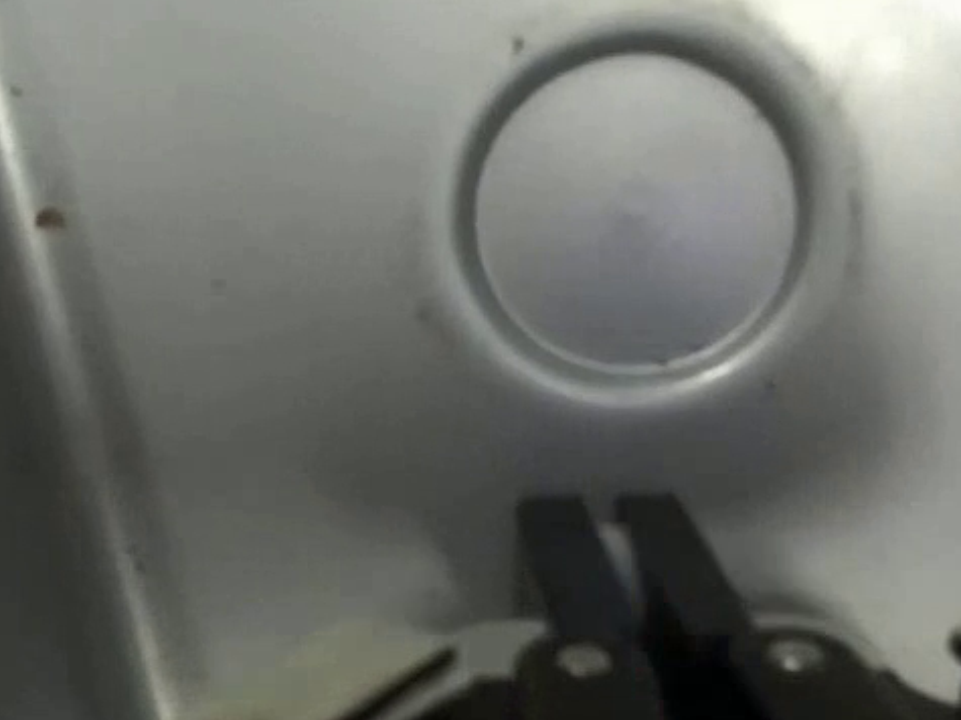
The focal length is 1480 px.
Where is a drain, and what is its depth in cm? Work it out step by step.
Position in the image: (638, 199)
Endpoints: (518, 329), (750, 97)
Size in the image = sqrt((750 - 518)^2 + (329 - 97)^2) = 328 px
True size: about 3.8 cm
Distance from the camera = focal length * true size / size in the image = 1480 * 3.8 / 328 = 17.1 cm
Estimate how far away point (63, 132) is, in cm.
18.1
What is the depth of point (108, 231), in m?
0.182
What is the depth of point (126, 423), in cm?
18.7
